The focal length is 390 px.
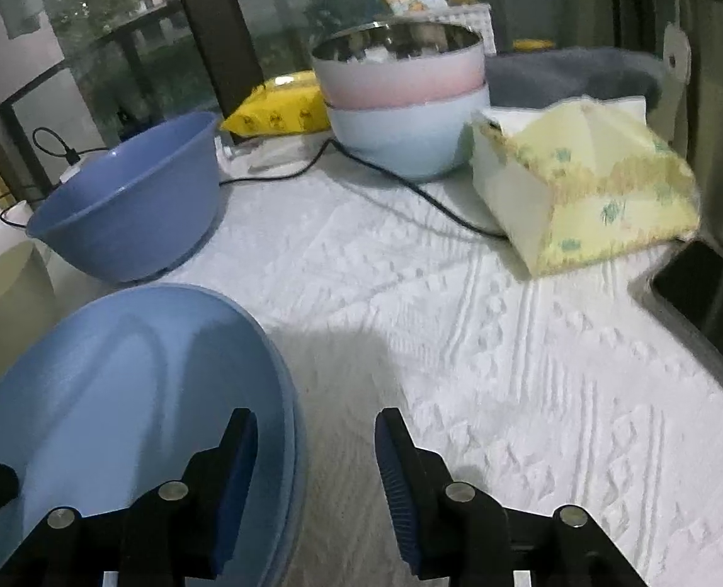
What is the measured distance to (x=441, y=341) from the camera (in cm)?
16.7

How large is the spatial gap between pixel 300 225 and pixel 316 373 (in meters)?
0.127

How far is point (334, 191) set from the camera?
0.942 feet

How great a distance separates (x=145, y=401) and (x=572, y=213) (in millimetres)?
212

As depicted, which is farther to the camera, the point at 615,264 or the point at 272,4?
the point at 272,4

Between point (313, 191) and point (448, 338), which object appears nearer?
point (448, 338)

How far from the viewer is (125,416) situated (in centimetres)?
14.8

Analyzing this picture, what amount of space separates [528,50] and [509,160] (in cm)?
25.7

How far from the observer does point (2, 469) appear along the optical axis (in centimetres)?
11.0

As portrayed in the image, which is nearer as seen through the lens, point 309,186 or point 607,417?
point 607,417

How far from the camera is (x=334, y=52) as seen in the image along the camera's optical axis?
0.246 meters

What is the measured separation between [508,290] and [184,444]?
0.527 ft

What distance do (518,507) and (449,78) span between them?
0.214 metres

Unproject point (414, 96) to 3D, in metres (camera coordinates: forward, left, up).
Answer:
(0.202, -0.033, 0.113)

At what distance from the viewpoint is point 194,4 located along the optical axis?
14.25 inches

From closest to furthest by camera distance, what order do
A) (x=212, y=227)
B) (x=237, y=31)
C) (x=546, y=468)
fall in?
(x=546, y=468), (x=212, y=227), (x=237, y=31)

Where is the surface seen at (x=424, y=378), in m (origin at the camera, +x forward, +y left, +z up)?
(0.155, -0.026, -0.034)

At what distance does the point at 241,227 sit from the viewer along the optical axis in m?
0.280

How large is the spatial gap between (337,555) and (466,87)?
24.5cm

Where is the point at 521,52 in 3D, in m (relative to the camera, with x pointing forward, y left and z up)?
(0.311, -0.167, 0.240)

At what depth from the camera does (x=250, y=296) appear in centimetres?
21.7

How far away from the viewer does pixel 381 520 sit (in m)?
0.115

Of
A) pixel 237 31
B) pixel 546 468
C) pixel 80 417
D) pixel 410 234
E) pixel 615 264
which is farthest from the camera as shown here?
pixel 237 31
